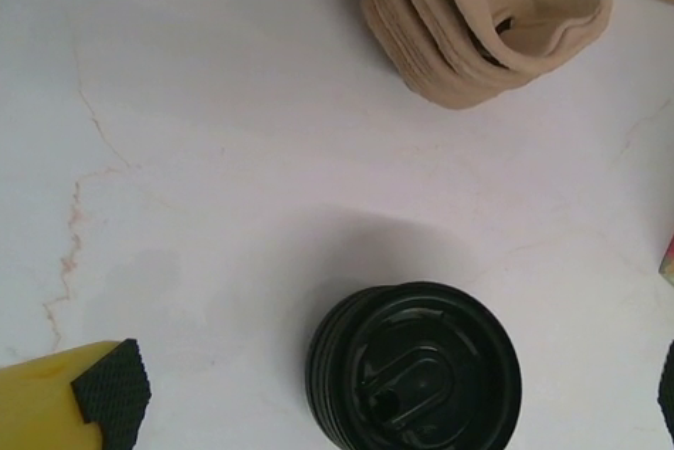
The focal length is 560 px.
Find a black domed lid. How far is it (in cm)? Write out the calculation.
Position in the image: (426, 365)
Endpoints: (339, 385), (520, 385)
Size in pixels = 520 - 339 = 181 px
Physical size ≈ 8.8 cm
Depth = focal length · physical size / size in pixels = 560 · 8.8 / 181 = 27.2 cm
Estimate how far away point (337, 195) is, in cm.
33.2
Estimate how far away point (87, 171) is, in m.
0.282
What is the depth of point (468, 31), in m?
0.274
